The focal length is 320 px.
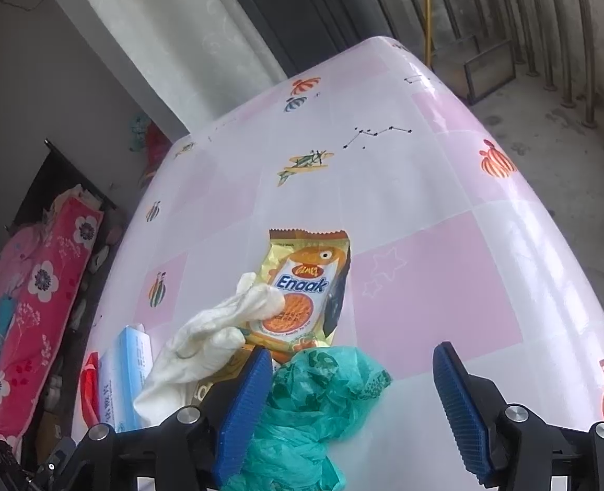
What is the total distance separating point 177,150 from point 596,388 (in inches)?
31.15

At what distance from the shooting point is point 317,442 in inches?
5.40

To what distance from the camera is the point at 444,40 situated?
4.011 ft

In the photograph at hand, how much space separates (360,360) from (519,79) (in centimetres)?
138.4

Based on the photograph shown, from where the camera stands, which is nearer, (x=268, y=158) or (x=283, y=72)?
(x=268, y=158)

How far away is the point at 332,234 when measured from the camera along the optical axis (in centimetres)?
22.9

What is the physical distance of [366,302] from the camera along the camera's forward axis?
0.198 m

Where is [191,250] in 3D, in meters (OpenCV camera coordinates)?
(-0.131, 0.004, 0.365)

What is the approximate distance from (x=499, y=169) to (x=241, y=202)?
10.55 inches

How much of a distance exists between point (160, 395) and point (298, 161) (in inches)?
10.66

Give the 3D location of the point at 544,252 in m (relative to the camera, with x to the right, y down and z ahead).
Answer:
(0.142, 0.001, 0.152)

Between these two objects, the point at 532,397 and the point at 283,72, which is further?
the point at 283,72

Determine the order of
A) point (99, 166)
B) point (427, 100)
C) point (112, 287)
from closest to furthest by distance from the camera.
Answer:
point (427, 100)
point (112, 287)
point (99, 166)

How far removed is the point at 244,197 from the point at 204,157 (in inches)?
9.28

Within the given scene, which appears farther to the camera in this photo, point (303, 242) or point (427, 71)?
point (427, 71)

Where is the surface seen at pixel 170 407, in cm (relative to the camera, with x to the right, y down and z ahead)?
(-9.1, 10.3, 18.1)

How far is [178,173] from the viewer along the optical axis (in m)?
0.574

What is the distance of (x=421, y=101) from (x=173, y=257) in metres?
0.340

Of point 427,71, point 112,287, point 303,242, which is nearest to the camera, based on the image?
point 303,242

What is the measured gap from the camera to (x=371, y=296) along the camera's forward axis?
0.654ft

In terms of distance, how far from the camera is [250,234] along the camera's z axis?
315mm

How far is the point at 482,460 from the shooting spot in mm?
54

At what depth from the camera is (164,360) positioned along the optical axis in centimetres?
18.6
